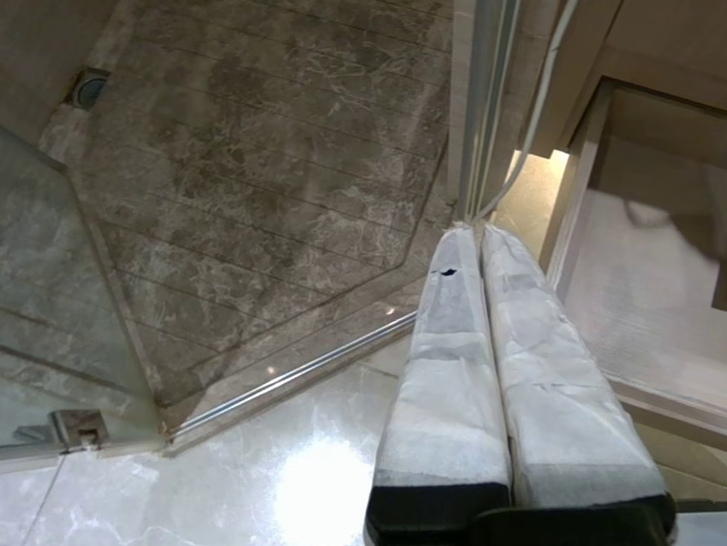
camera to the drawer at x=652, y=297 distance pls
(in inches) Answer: about 28.0 inches
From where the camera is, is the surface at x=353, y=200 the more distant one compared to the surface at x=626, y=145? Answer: yes
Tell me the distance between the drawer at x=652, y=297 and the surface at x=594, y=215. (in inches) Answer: about 5.3 inches
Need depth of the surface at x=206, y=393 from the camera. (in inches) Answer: about 37.3 inches
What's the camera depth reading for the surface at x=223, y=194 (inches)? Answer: about 41.1 inches
